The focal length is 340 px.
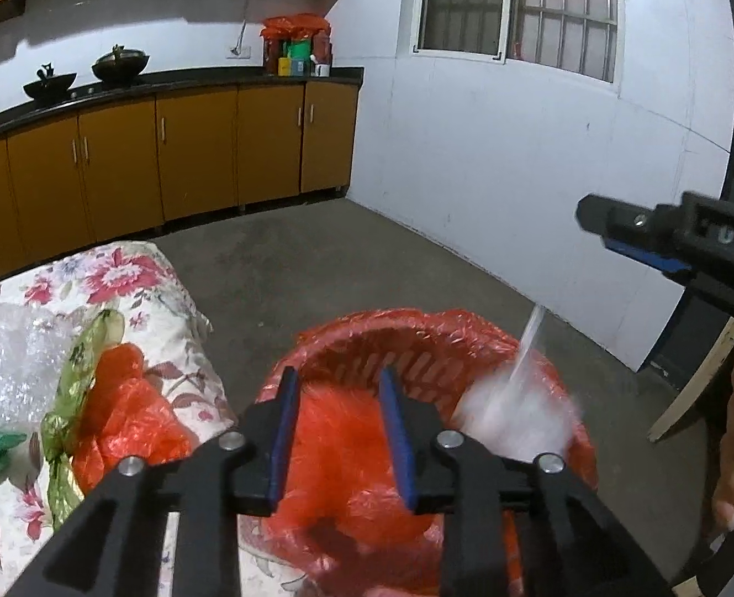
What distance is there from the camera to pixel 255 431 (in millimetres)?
81

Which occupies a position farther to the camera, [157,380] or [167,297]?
[167,297]

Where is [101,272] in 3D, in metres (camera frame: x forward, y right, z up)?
(0.334, -0.337, 0.033)

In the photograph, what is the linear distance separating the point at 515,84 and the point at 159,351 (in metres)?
1.506

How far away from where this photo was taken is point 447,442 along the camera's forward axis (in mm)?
76

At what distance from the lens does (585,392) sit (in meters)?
0.952

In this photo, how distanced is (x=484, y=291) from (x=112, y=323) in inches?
55.03

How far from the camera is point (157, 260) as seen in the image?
400 mm

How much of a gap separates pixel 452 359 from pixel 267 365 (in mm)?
699

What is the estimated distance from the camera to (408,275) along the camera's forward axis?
143.6 cm

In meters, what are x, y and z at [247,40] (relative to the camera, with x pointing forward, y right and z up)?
(1.610, -0.733, 1.666)

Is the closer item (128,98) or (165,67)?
(128,98)

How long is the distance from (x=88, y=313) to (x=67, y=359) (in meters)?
0.166

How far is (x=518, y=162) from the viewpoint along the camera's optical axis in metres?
1.237

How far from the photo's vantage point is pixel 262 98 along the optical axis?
56.71 inches

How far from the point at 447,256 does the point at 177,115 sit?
1.472m

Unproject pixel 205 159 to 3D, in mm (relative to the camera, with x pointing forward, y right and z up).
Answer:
(1429, -785, 686)

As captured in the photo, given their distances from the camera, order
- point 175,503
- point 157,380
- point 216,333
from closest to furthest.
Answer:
1. point 175,503
2. point 157,380
3. point 216,333

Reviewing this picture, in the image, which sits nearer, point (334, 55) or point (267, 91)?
point (267, 91)

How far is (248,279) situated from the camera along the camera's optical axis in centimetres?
126.3

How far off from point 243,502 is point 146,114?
1.658 meters

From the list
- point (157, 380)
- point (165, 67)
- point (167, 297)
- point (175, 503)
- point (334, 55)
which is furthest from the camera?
point (334, 55)

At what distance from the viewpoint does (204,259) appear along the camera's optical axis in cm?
134.3
